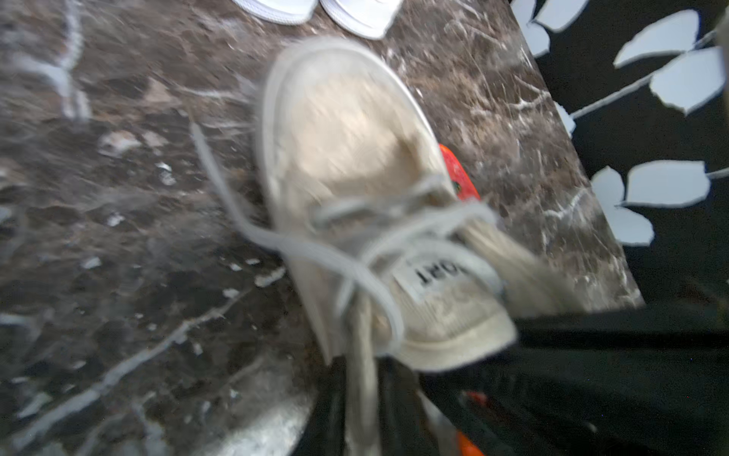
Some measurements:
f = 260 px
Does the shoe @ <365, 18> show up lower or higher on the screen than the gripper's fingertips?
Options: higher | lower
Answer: higher
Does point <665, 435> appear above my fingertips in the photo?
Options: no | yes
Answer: no
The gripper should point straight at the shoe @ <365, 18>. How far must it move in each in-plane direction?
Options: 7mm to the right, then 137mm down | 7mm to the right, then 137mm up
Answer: 7mm to the right, then 137mm up
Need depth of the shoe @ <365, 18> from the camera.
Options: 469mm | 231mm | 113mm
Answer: 231mm
